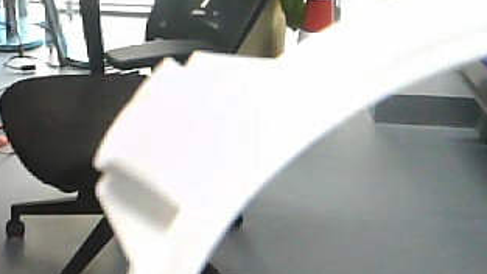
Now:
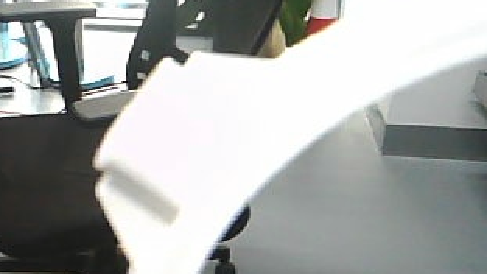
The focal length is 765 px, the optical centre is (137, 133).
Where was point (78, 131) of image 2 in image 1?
[105, 87]
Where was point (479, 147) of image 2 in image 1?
[464, 114]
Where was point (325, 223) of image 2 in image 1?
[322, 178]
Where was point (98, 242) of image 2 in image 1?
hidden
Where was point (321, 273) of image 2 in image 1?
[318, 218]
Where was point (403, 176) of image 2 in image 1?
[393, 141]
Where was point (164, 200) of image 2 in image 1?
moved
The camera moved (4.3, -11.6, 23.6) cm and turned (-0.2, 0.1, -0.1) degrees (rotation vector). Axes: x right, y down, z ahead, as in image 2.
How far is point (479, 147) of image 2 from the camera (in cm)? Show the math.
Same point in image 1: (464, 114)
Lens distortion: small
Without the rotation = (464, 114) rotated by (0.2, -0.1, 0.1) degrees = (462, 112)
Shift in y = 112 − 147 = -35 px
Pixels from centre = 112 − 133 = -21 px
Depth = (focal length × move down − pixels from centre × move ahead) / shift = (765 × (-11.6) − (-21) × 23.6) / (-35) = (-8874 − (-495.6)) / (-35) = -8378.4 / (-35) = 239.4 cm
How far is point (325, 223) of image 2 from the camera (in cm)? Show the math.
Same point in image 1: (322, 178)
Lens distortion: small
Without the rotation = (322, 178) rotated by (0.2, -0.1, 0.1) degrees = (320, 176)
Shift in y = 176 − 223 = -47 px
Pixels from centre = 176 − 133 = 43 px
Depth = (focal length × move down − pixels from centre × move ahead) / shift = (765 × (-11.6) − 43 × 23.6) / (-47) = (-8874 − 1014.8) / (-47) = -9888.8 / (-47) = 210.4 cm
